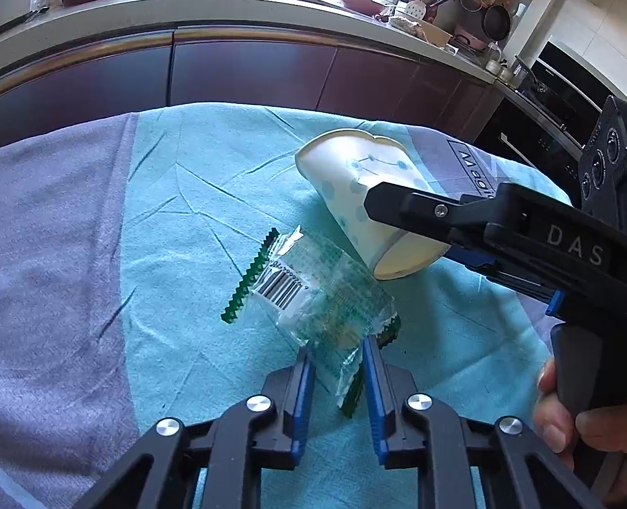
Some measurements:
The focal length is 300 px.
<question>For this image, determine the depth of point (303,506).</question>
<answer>Depth: 8.5 centimeters.</answer>
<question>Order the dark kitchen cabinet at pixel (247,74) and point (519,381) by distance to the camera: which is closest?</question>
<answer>Point (519,381) is nearer.</answer>
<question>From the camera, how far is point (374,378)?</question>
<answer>It's roughly 8.9 centimeters from the lens.</answer>
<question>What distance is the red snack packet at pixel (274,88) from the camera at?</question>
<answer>I can't tell, because I don't see any red snack packet.</answer>
